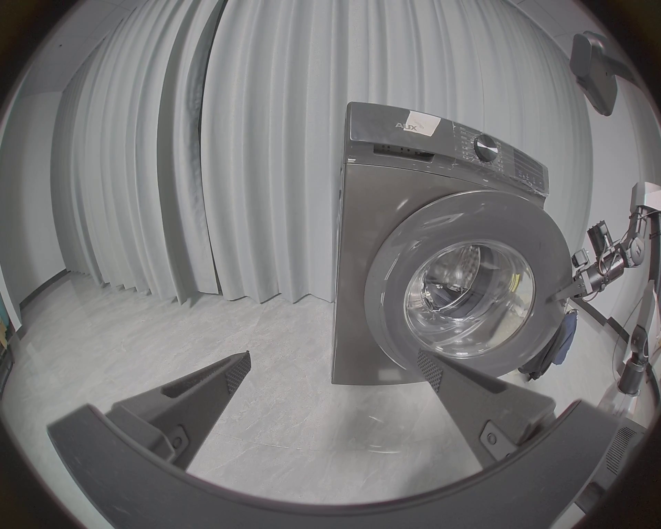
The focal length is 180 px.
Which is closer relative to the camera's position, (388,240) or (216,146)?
(388,240)

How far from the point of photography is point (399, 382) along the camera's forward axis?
0.574 m

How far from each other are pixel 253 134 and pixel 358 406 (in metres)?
1.216

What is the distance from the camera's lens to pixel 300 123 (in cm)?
70.7

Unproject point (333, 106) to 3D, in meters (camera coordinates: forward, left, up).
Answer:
(0.636, -0.014, 0.702)

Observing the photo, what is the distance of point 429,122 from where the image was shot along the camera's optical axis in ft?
0.849

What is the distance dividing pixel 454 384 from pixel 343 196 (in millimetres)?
331

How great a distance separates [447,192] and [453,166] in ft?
0.181

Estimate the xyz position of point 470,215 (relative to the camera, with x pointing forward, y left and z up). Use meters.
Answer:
(0.309, -0.293, 0.102)

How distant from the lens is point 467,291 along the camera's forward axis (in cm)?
49.0

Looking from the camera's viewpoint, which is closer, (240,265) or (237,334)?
(237,334)

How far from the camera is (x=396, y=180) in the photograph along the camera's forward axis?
31.1cm

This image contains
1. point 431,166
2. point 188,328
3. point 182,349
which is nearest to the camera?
point 431,166

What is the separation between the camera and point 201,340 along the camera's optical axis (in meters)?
0.729

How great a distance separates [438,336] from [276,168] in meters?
0.932

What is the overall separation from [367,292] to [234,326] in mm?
793

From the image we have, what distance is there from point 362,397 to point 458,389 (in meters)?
0.660

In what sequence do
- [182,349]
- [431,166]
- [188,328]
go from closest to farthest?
[431,166] < [182,349] < [188,328]

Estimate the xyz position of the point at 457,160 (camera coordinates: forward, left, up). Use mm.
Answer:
(278, -250, 205)

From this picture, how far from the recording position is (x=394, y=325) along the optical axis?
42.6 cm

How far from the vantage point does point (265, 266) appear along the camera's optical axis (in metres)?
0.984

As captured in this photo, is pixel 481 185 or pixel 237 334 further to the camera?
pixel 237 334

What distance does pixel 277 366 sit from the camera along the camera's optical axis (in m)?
0.664
